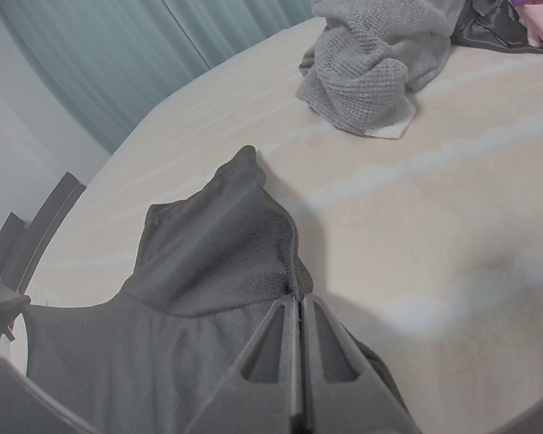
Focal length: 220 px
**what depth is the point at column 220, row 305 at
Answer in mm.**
113 mm

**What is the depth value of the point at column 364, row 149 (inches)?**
5.2 in

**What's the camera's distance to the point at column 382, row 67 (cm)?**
9.9 cm

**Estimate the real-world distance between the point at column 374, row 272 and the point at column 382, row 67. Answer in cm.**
11.5 cm

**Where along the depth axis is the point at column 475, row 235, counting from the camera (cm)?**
7.2 cm

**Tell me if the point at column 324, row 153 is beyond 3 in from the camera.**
Yes

